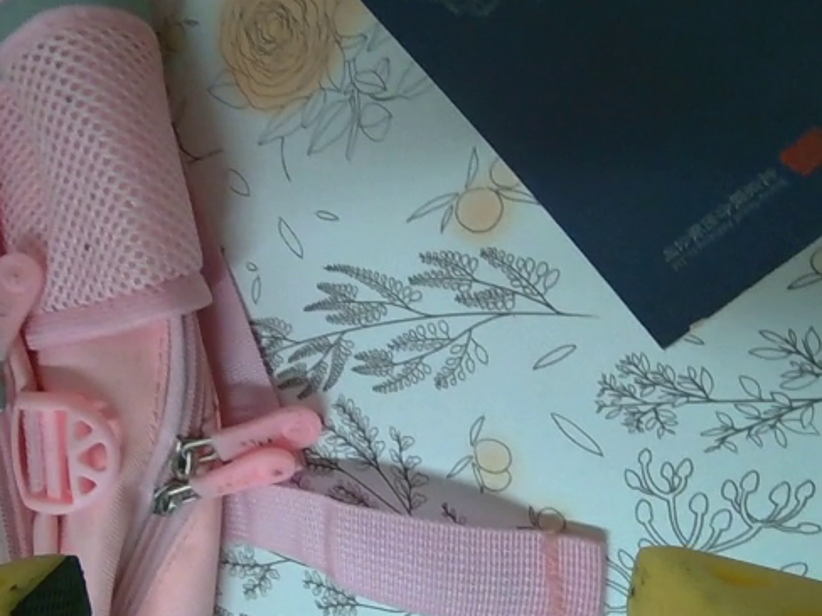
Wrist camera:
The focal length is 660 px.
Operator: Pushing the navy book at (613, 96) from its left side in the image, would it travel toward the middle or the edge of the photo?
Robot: the edge
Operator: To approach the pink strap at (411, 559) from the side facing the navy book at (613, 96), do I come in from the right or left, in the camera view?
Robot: right
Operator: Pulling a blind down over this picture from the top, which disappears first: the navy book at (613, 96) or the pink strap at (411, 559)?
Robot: the navy book
